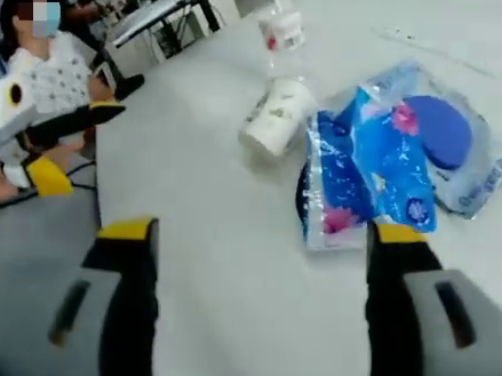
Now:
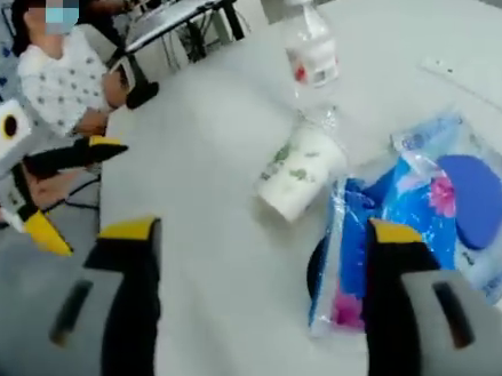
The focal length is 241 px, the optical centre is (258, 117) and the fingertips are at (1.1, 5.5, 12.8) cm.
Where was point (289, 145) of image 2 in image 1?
[268, 92]
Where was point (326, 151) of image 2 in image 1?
[299, 93]
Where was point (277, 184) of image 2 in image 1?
[260, 122]
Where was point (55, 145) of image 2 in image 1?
[56, 115]
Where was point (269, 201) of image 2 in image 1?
[254, 136]
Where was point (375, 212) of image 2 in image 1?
[345, 138]
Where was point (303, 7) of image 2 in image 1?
out of view
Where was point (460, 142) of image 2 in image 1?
[420, 86]
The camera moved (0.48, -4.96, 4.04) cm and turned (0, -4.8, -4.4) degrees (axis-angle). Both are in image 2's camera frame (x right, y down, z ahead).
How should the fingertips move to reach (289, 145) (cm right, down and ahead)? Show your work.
Match in image 1: (268, 92)
Lens distortion: small
Corrected for the turn = (268, 92) rotated by (0, 4.8, 4.4) degrees = (290, 93)
Parallax in y = 93 − 145 = -52 px
Pixels from centre = 93 − 117 = -24 px
Depth = (focal length × move down − pixels from centre × move ahead) / parallax = (241 × (-4.96) − (-24) × 4.04) / (-52) = (-1195.36 − (-96.96)) / (-52) = -1098.4 / (-52) = 21.1 cm
Right of the camera = (x − centre x) × depth / focal length = (289 − 258) × 21.1 / 241 = 2.7 cm
Down from the camera = (y − centre y) × depth / focal length = (145 − 117) × 21.1 / 241 = 2.5 cm
From the fingertips = (right, down, depth) − fingertips = (2.7, 2.5, 21.1) − (1.1, 5.5, 12.8) = (1.6, -3.0, 8.3) cm
Would closing now pinch that exact spot? no
